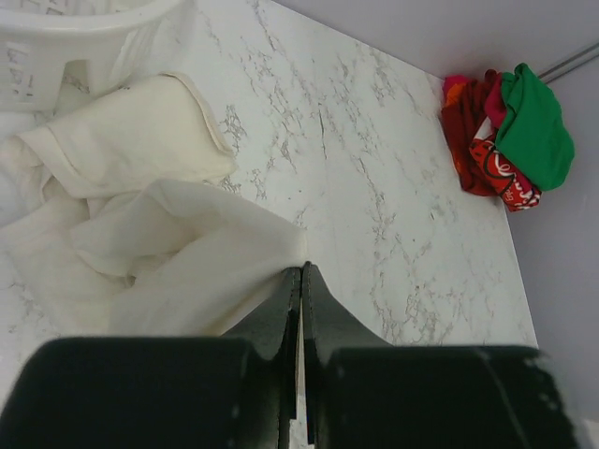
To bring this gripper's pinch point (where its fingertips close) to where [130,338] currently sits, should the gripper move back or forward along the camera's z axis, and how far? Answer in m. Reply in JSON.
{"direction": "back", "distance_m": 0.116}

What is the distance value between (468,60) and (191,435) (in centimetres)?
91.4

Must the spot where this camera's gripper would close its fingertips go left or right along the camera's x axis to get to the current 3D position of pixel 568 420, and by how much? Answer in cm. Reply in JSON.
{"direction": "right", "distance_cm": 2.3}

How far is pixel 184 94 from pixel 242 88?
0.13 meters

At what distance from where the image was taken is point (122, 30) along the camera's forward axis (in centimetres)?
26.8

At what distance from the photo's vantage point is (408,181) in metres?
0.67

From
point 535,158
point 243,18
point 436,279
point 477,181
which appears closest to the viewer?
point 243,18

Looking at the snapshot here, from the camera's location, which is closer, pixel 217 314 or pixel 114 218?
pixel 217 314

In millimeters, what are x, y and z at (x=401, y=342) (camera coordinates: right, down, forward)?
(144, 175, 549)

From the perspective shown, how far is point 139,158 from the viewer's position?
368mm

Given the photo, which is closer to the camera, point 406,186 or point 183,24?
point 183,24

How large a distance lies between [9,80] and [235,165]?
0.23 meters

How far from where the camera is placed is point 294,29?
60.4cm

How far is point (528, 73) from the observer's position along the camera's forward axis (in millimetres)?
714

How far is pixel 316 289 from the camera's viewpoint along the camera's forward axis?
4.31 inches

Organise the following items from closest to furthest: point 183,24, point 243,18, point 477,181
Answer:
point 183,24
point 243,18
point 477,181

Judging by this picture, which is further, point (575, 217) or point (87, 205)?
point (575, 217)

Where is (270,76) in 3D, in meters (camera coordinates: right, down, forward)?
(-0.051, -0.225, 0.547)

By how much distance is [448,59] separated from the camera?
2.534 ft

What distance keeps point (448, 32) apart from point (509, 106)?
18.5 cm

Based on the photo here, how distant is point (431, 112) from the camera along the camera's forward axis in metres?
0.77

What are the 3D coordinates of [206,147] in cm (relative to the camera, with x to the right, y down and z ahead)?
(-11.2, -8.9, 41.4)

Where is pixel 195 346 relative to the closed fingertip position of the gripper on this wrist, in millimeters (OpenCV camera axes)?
(-8, -8, -116)

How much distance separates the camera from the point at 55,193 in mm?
352

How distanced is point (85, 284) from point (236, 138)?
0.820ft

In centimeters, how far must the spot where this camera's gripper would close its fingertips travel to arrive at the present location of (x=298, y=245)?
1.3

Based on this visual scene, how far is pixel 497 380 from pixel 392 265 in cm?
56.7
